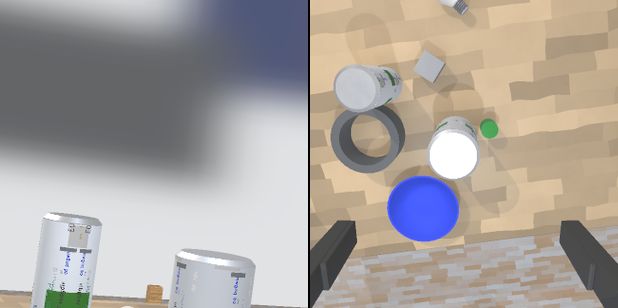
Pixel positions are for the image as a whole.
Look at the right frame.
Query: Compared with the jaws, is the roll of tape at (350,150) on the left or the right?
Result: left
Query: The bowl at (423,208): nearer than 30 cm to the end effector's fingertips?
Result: no
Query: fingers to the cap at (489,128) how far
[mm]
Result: 336 mm
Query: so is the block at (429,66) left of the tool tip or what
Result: yes
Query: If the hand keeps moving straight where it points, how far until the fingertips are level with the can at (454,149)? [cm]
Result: 24.2 cm
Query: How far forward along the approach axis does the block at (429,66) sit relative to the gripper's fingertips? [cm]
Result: 33.3 cm
